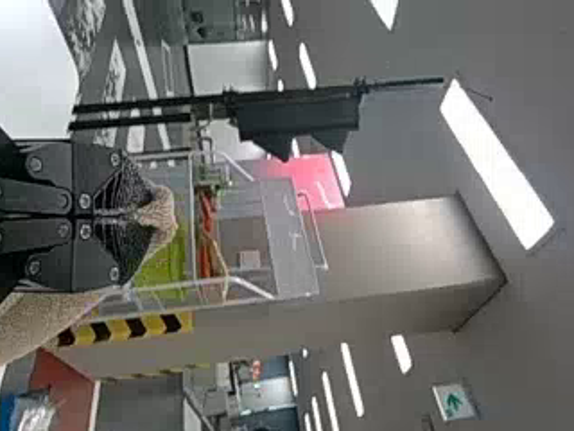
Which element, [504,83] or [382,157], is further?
[382,157]

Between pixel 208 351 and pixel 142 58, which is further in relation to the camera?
pixel 142 58

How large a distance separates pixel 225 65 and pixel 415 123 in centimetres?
802.2

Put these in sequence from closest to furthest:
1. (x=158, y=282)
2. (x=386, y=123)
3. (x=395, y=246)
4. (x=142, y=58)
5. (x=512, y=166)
(x=158, y=282), (x=512, y=166), (x=395, y=246), (x=386, y=123), (x=142, y=58)

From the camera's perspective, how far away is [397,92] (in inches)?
146.21

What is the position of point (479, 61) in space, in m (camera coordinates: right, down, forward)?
(1.247, -0.994, 2.509)

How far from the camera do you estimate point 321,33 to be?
6.142 m

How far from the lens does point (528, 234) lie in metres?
2.151

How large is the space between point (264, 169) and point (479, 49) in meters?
1.638

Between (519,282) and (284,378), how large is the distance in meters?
10.634

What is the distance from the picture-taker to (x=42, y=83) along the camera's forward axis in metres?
0.650

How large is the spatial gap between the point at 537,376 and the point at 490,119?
5.116ft

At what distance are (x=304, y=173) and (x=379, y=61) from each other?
6.377 feet

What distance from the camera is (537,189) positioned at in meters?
2.082

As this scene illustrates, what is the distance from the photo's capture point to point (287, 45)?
8.750 meters

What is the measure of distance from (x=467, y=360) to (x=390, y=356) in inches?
68.83

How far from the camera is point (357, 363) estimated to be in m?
5.960

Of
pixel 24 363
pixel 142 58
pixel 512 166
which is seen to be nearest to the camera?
pixel 24 363

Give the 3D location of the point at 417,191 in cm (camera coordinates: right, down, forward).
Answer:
(116.9, -21.9, 351.3)

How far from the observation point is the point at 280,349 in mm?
2746

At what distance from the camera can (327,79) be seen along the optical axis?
6094 mm

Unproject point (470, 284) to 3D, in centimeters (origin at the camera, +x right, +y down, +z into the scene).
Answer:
(112.6, 42.4, 238.9)

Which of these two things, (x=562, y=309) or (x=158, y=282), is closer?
(x=158, y=282)
